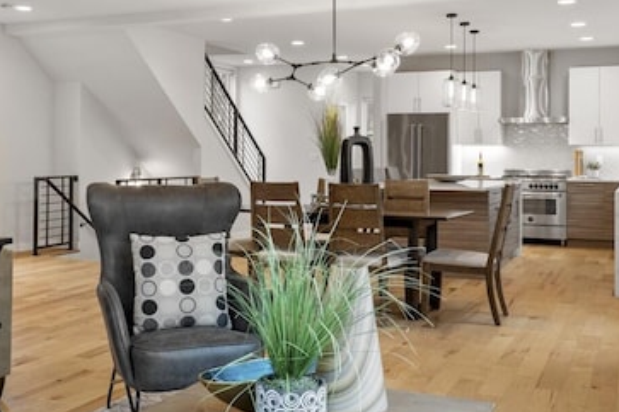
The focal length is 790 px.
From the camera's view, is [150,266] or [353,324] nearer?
[353,324]

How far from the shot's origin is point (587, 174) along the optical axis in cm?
1071

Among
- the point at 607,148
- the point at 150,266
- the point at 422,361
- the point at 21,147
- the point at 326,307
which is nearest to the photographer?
the point at 326,307

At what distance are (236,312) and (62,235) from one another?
6.60 meters

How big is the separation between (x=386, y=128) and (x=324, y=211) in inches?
225

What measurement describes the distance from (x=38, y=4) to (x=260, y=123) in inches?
216

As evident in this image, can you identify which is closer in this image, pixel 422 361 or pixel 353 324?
pixel 353 324

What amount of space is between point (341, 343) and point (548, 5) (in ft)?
20.5

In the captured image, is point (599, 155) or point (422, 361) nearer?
point (422, 361)

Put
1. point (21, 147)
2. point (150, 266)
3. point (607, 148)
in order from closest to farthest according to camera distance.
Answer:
point (150, 266), point (21, 147), point (607, 148)

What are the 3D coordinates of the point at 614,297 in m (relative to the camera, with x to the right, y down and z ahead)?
(2.48, 0.74, 6.79)

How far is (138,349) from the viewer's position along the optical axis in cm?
319

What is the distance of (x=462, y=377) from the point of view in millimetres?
4340

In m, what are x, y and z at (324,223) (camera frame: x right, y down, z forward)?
(0.11, 0.13, 5.87)

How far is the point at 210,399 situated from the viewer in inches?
93.3

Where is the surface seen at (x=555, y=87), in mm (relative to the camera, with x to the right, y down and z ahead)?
(3240, -1581, 10753)

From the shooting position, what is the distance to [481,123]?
35.9ft

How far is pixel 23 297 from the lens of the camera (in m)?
6.34

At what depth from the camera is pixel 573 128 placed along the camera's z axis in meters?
10.4

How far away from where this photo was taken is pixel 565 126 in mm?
10844

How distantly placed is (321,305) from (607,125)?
924 centimetres

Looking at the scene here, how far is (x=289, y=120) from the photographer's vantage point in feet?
40.6

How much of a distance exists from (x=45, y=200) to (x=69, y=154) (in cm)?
62
